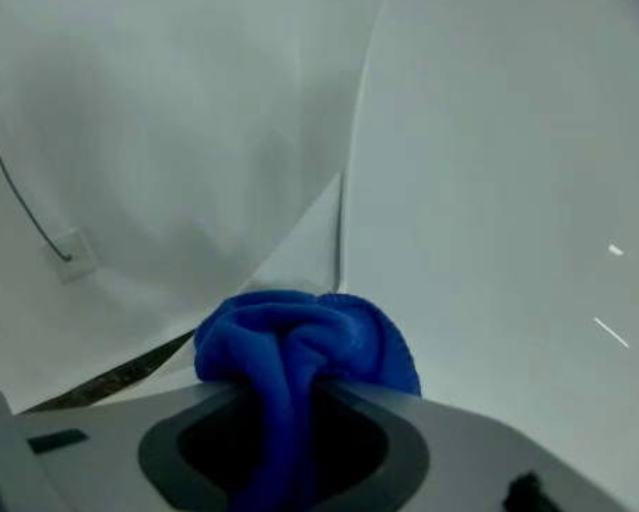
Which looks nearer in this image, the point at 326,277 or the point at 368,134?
the point at 368,134

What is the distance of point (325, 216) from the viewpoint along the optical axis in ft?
0.46

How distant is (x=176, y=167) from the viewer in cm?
35.3

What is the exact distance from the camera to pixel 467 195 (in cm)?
9.1

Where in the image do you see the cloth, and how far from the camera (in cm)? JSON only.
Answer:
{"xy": [304, 332], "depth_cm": 9.6}

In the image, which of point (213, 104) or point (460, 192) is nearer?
point (460, 192)

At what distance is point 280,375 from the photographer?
83 mm

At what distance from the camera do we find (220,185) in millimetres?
440

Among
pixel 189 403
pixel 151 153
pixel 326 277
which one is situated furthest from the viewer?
pixel 151 153

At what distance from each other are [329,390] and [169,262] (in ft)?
1.61

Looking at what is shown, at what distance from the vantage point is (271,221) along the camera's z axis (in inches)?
23.57

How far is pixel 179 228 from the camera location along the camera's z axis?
1.339 ft

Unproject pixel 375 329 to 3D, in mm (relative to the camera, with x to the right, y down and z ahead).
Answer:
(30, 38, 107)

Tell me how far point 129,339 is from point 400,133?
662mm

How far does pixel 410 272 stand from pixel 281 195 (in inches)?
20.65

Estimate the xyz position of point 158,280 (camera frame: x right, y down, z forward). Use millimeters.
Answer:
(-378, 55, 409)

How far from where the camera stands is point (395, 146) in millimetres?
104

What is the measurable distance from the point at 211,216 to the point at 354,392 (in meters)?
0.49
